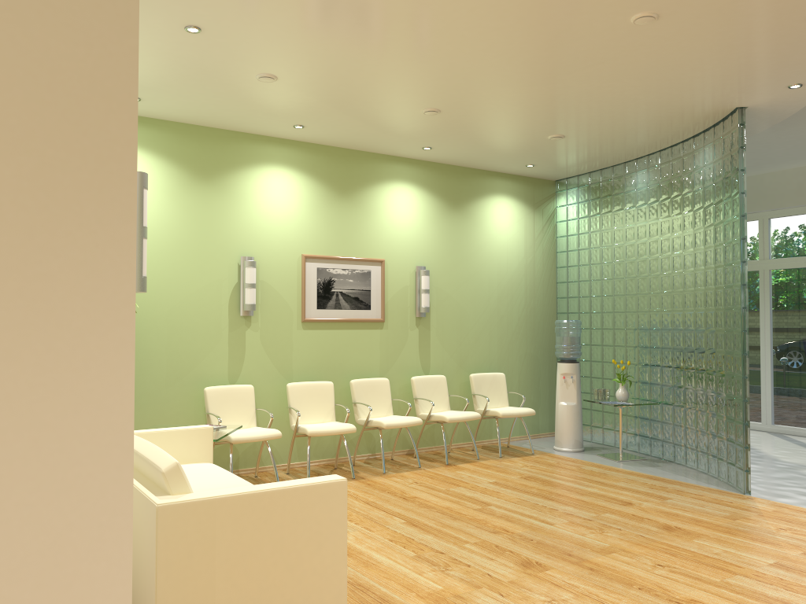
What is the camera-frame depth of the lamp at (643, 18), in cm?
430.7
